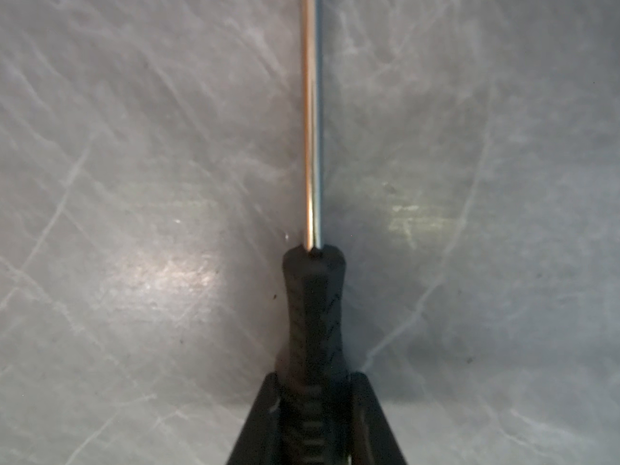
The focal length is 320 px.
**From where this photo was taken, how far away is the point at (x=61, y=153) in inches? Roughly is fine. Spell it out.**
three inches

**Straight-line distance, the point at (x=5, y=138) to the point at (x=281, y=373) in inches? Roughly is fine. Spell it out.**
four inches

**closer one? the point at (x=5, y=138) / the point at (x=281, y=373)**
the point at (x=5, y=138)

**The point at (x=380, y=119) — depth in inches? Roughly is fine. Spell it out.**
three inches

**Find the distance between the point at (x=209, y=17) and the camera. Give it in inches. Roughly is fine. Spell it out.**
three inches

